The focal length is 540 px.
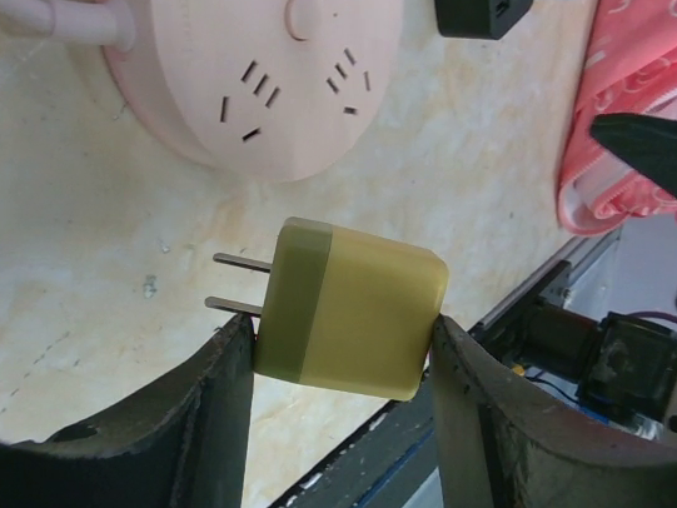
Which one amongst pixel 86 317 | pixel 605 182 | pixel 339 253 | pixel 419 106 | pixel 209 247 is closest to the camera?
pixel 339 253

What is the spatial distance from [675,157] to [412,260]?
0.08 meters

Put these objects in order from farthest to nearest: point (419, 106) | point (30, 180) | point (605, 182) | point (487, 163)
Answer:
point (605, 182), point (487, 163), point (419, 106), point (30, 180)

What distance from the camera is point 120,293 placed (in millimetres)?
187

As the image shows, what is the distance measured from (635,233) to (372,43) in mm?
655

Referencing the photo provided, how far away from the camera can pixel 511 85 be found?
1.183ft

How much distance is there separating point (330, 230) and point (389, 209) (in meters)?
0.17

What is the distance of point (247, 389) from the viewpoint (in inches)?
4.93

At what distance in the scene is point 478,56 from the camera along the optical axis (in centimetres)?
31.8

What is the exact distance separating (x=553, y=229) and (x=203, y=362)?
482mm

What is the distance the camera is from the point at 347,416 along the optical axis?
335mm

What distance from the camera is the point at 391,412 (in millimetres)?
374

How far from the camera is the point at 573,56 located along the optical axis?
428 millimetres

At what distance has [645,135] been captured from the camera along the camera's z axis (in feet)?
0.47

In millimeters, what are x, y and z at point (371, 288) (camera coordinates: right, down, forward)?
(8, 9, 134)

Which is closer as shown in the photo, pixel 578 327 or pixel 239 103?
pixel 239 103

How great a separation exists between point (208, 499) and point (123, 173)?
0.12 meters

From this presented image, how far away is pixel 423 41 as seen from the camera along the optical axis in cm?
27.2

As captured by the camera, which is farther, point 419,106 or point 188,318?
point 419,106

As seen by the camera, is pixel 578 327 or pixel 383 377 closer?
pixel 383 377

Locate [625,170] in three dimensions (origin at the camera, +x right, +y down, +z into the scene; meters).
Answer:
(0.247, -0.072, 0.463)

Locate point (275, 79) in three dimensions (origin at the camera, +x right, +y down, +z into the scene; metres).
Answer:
(-0.020, -0.055, 0.172)
